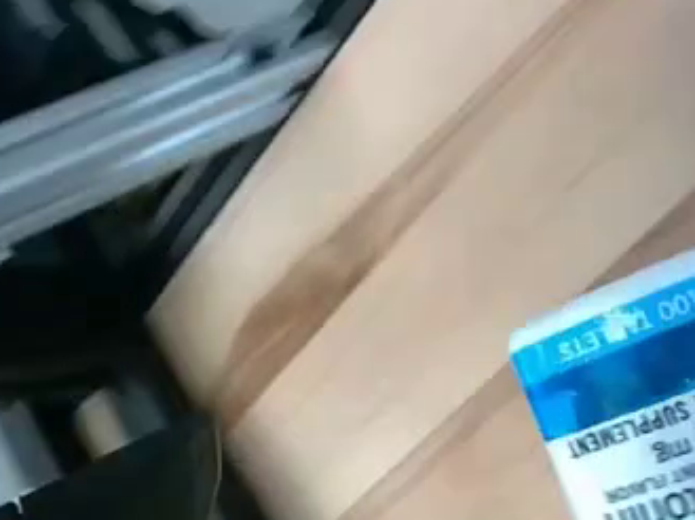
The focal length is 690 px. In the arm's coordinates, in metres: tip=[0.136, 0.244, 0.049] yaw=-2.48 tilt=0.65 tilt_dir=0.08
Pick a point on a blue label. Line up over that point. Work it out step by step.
Blue label: at (662, 366)
Going straight down, the gripper lands at: (537, 434)
Offset right in the image ≈ 0.023 m
Offset up in the image ≈ 0.013 m
Image right, in the arm's axes = (cos(yaw), sin(yaw)) = (cos(-2.48), sin(-2.48)) = (-0.789, -0.614)
Image up, in the arm's axes = (-sin(yaw), cos(yaw)) = (0.614, -0.789)
Move = offset right × image right + offset up × image up = 0.023 × (-0.789, -0.614) + 0.013 × (0.614, -0.789) = (-0.010, -0.024) m
New position = tip + move = (0.136, 0.244) + (-0.010, -0.024) = (0.126, 0.220) m
Length of the move = √((-0.010)² + (-0.024)²) = 0.026 m
Lined up before moving (within 0.02 m)? 0.026 ≥ 0.02, so no
